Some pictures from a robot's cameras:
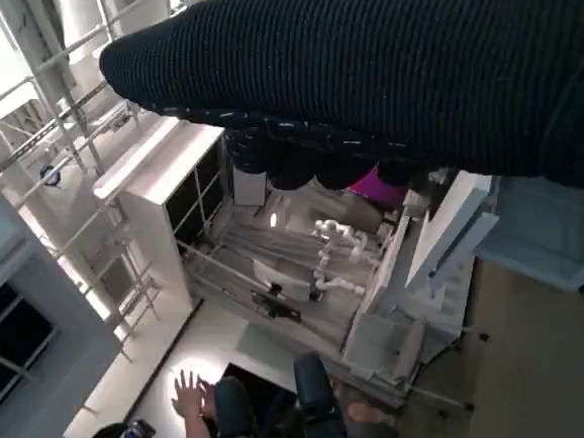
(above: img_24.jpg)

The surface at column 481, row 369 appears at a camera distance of 2.55 m.
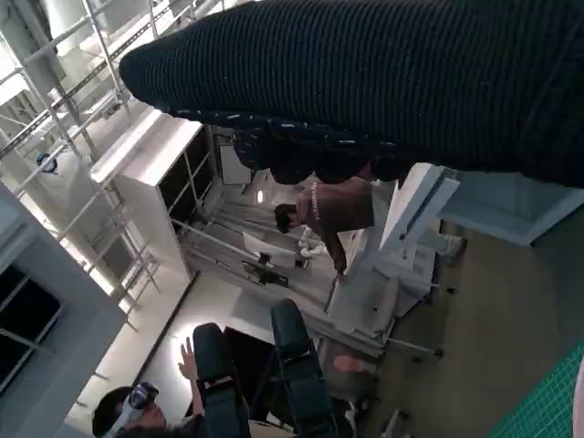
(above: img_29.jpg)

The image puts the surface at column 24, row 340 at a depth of 2.74 m.
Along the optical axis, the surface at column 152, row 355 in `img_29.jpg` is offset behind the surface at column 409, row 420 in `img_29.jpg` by 1.47 m.
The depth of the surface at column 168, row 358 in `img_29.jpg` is 4.09 m.
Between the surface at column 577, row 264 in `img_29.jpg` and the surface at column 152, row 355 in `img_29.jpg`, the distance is 3.99 m.
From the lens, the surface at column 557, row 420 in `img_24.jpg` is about 1.63 m away.
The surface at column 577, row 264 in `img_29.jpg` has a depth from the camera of 1.52 m.
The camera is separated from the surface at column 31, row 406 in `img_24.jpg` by 2.82 m.
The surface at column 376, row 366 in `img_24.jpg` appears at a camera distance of 3.06 m.
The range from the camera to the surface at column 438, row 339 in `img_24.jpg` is 3.22 m.
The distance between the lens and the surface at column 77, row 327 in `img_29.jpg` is 3.00 m.
